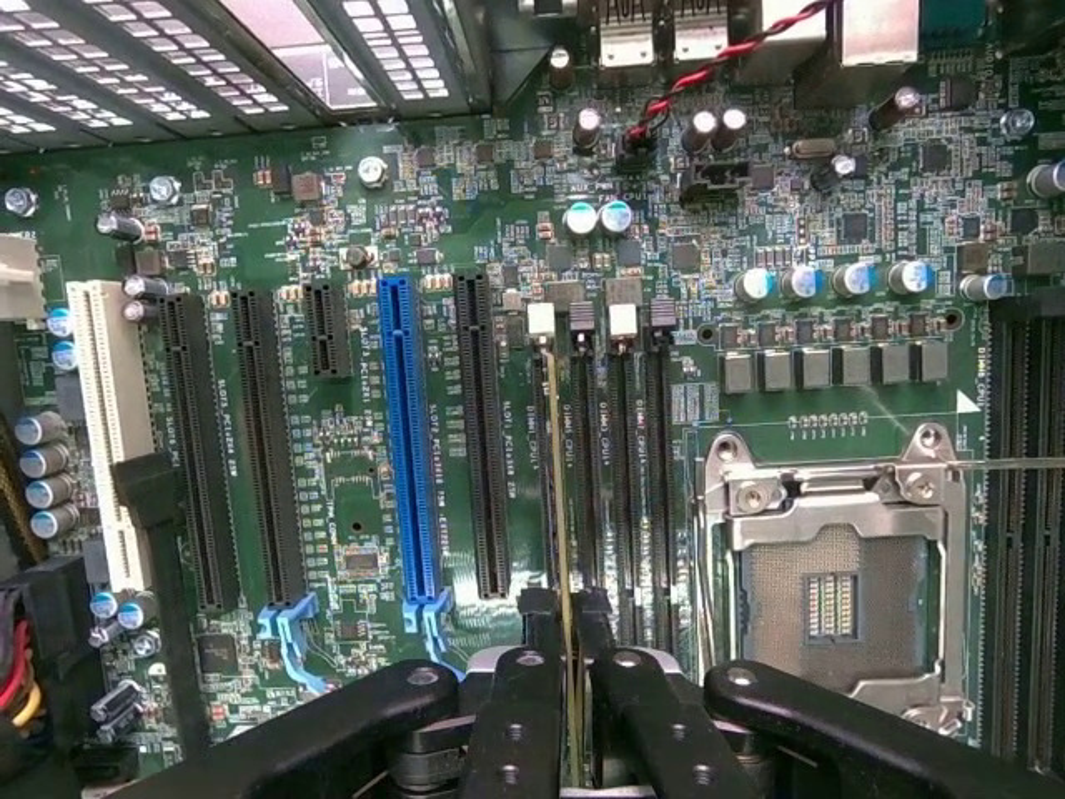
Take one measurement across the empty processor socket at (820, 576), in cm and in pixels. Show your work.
Real span ≈ 6.8 cm
Edge pixels: (731, 576), (967, 576)
Apparent span = 967 - 731 = 236 px
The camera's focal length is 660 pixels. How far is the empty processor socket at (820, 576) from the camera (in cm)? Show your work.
Depth = focal length × real span / apparent span = 660 × 6.8 / 236 = 19.0 cm
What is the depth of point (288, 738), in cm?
8.3
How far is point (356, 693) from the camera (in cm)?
9.4
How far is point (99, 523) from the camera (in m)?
0.196
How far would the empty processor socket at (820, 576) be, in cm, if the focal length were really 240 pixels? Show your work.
Depth = focal length × real span / apparent span = 240 × 6.8 / 236 = 6.9 cm
